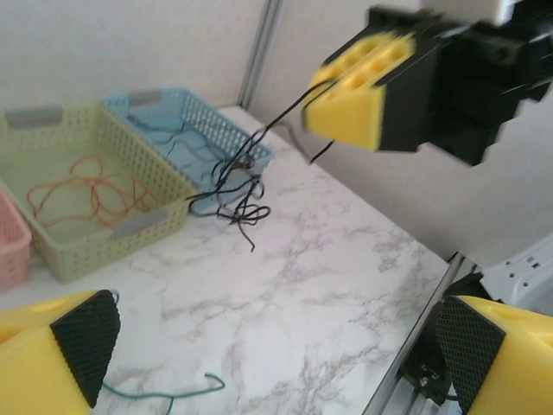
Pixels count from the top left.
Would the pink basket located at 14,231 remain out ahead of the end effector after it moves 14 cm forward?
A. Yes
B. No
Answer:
A. Yes
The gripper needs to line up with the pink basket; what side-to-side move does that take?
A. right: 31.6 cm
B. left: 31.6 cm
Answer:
B. left: 31.6 cm
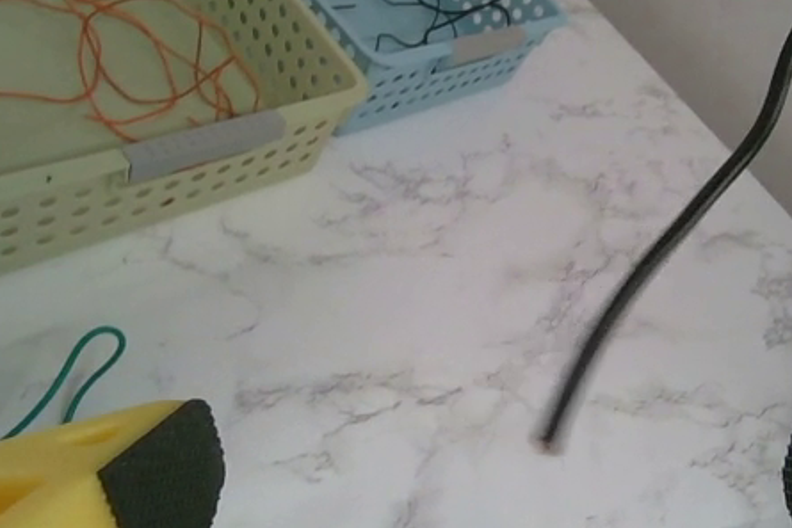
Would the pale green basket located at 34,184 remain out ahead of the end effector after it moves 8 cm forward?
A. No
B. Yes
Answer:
B. Yes
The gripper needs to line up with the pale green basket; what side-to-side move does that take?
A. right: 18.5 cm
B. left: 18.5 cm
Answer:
B. left: 18.5 cm
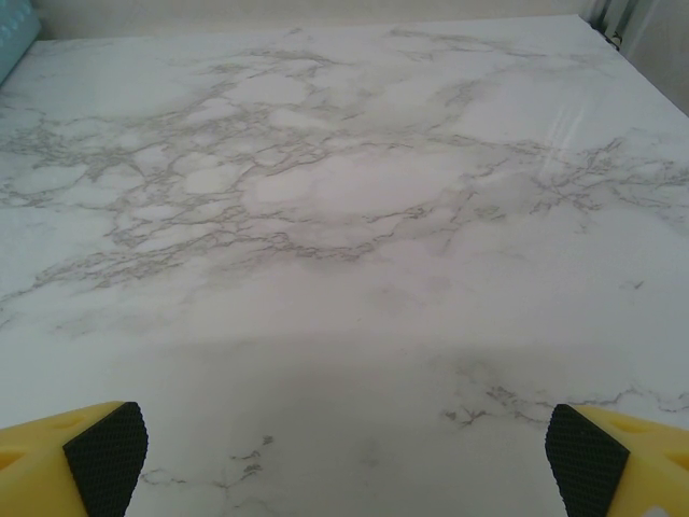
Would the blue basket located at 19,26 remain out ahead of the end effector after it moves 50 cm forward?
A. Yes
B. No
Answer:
B. No
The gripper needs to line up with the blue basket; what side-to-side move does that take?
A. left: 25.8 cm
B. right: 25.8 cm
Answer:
A. left: 25.8 cm
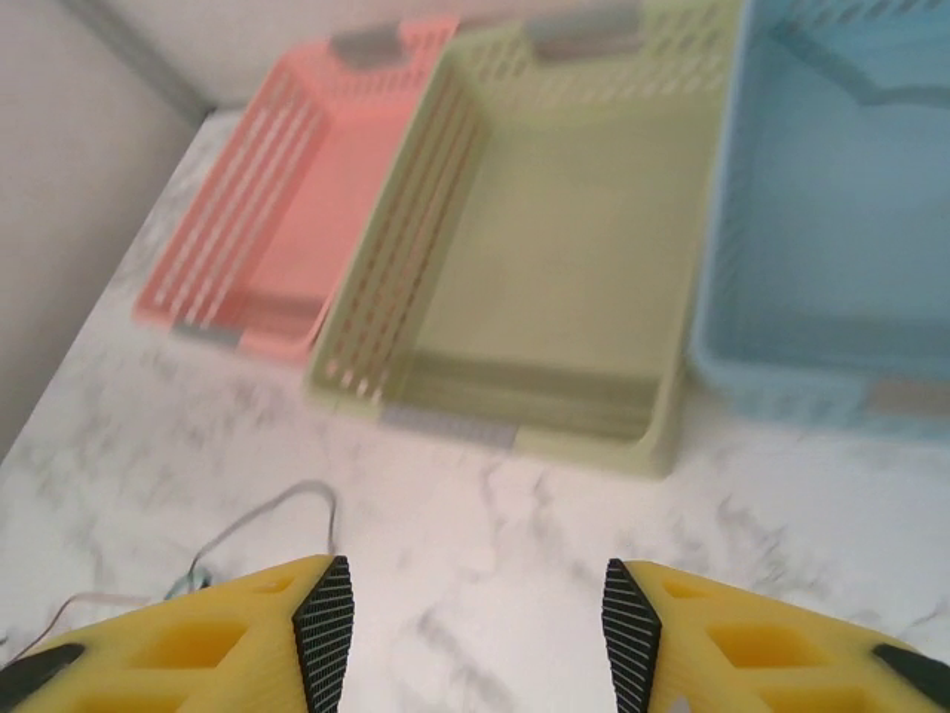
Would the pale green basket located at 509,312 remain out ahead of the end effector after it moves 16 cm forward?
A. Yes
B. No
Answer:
A. Yes
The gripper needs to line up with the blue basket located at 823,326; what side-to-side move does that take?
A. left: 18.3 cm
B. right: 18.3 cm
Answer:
B. right: 18.3 cm
